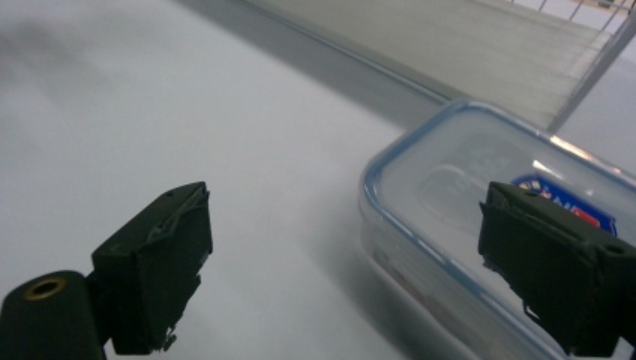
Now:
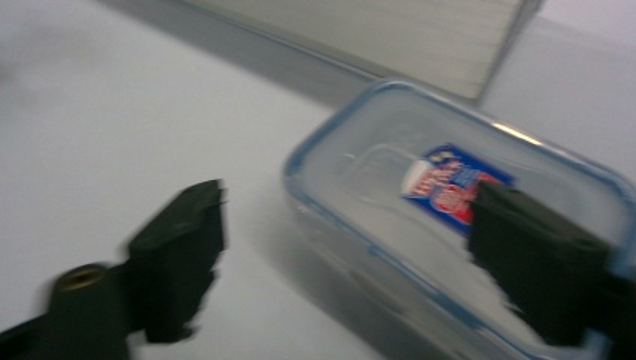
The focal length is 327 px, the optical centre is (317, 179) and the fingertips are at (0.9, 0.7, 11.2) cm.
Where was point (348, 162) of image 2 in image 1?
[427, 180]
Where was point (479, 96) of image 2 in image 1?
[553, 128]
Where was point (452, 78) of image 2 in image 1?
[524, 107]
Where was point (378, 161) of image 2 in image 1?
[459, 182]
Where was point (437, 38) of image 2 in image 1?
[506, 64]
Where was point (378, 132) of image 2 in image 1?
[458, 153]
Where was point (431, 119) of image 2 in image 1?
[515, 145]
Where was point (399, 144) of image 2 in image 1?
[482, 168]
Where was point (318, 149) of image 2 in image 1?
[396, 162]
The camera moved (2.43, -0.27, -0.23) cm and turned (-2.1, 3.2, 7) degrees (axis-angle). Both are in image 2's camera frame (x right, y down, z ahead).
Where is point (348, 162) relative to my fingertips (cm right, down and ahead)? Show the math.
Match in image 1: (427, 180)
Lens distortion: small
Corrected for the turn = (427, 180) rotated by (2.1, -3.2, -7) degrees = (406, 156)
Disparity in x = 406 - 348 = 58 px
Pixels from centre = 406 - 317 = 89 px
Depth = (focal length * move right - pixels from centre * move ahead) / disparity = (327 * 2.43 - 89 * (-0.23)) / 58 = (794.61 - (-20.47)) / 58 = 815.08 / 58 = 14.1 cm
Right of the camera = (x - centre x) * depth / focal length = (348 - 317) * 14.1 / 327 = 1.3 cm
Down from the camera = (y - centre y) * depth / focal length = (162 - 179) * 14.1 / 327 = -0.7 cm
Offset = (right, down, depth) - fingertips = (1.3, -0.7, 14.1) - (0.9, 0.7, 11.2) = (0.4, -1.4, 2.9) cm
Is that point where the fingertips would close? no
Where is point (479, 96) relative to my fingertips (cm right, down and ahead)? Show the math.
Match in image 1: (553, 128)
Lens distortion: small
Corrected for the turn = (553, 128) rotated by (2.1, -3.2, -7) degrees = (520, 91)
Disparity in x = 520 - 479 = 41 px
Pixels from centre = 520 - 317 = 203 px
Depth = (focal length * move right - pixels from centre * move ahead) / disparity = (327 * 2.43 - 203 * (-0.23)) / 41 = (794.61 - (-46.69)) / 41 = 841.3 / 41 = 20.5 cm
Right of the camera = (x - centre x) * depth / focal length = (479 - 317) * 20.5 / 327 = 10.2 cm
Down from the camera = (y - centre y) * depth / focal length = (96 - 179) * 20.5 / 327 = -5.2 cm
Offset = (right, down, depth) - fingertips = (10.2, -5.2, 20.5) - (0.9, 0.7, 11.2) = (9.3, -5.9, 9.3) cm
Is that point where the fingertips would close? no
